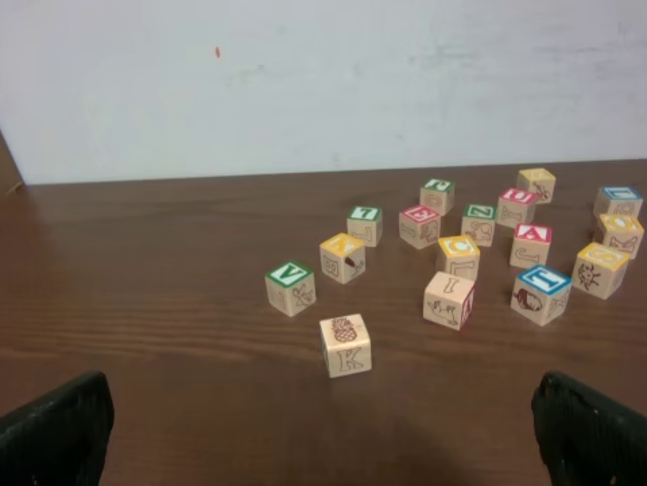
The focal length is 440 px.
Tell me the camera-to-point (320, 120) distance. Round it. 59 centimetres.
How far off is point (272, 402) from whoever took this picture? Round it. 29 centimetres.
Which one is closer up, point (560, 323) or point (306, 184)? Point (560, 323).
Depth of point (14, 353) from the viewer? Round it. 35 centimetres.
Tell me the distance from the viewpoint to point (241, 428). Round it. 28 centimetres.
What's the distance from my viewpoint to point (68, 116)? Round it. 62 centimetres.
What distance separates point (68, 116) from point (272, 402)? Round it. 55 centimetres.
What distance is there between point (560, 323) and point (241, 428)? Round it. 25 centimetres.
